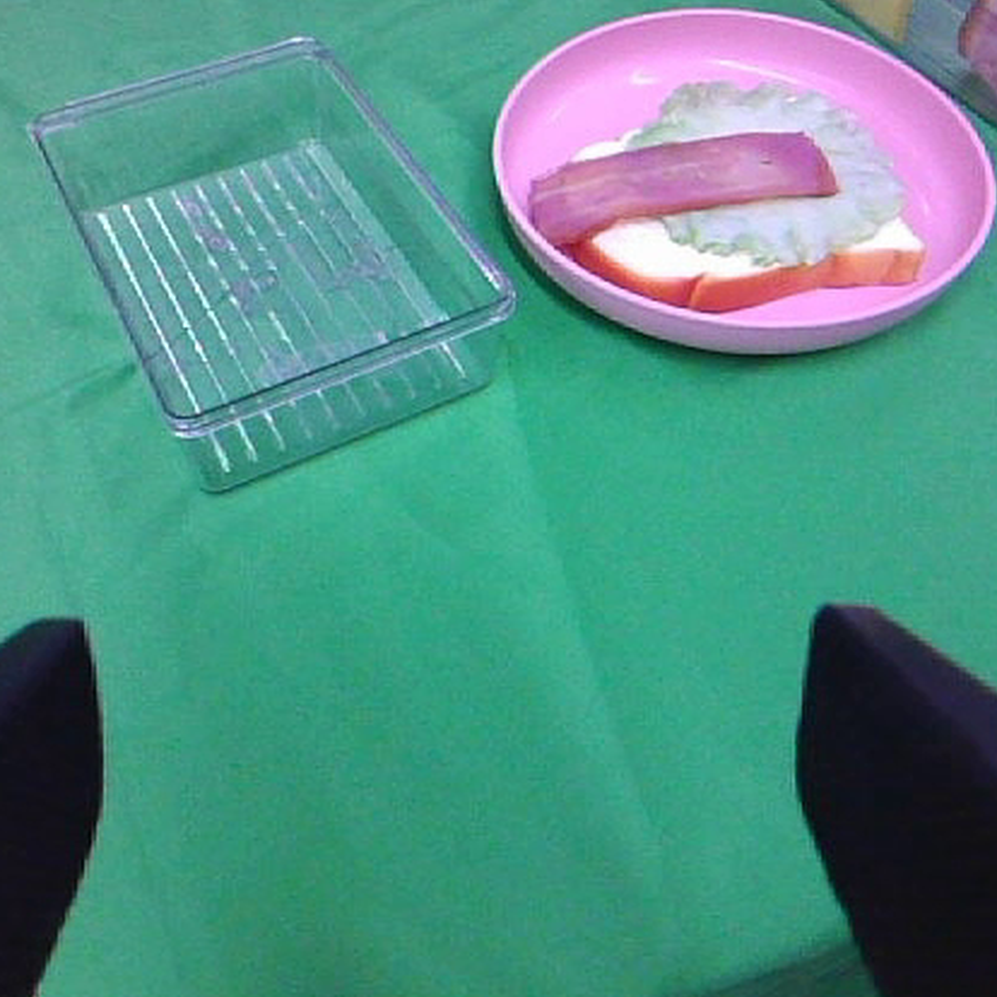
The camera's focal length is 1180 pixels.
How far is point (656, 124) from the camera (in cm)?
53.5
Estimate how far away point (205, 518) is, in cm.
42.8
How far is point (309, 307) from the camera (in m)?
0.497
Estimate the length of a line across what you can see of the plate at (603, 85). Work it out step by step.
Physical span ≈ 20.8 cm
Opposite edges: (497, 181), (993, 181)
Apparent span = 993 − 497 = 496 px
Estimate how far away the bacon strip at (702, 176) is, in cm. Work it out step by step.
Physical span ≈ 12.7 cm
Opposite edges: (530, 211), (823, 153)
Apparent span = √((823 − 530)² + (211 − 153)²) = 299 px
Distance from the camera = focal length × physical span ÷ apparent span = 1180 × 12.7 ÷ 299 = 50.1 cm
